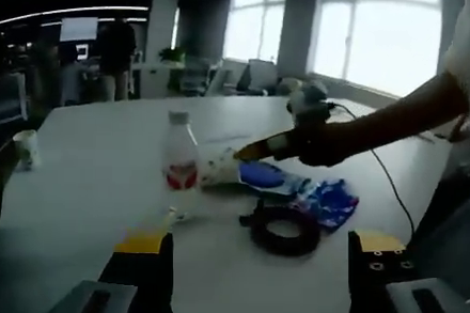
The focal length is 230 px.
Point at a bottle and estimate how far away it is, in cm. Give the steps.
Location: (181, 151)
Endpoints: (162, 165), (198, 165)
Size in the image = 198 - 162 = 36 px
Actual size: about 5.1 cm
Distance = focal length * actual size / size in the image = 230 * 5.1 / 36 = 32.6 cm
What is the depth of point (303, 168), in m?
0.579
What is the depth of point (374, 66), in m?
2.299
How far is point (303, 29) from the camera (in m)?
2.933
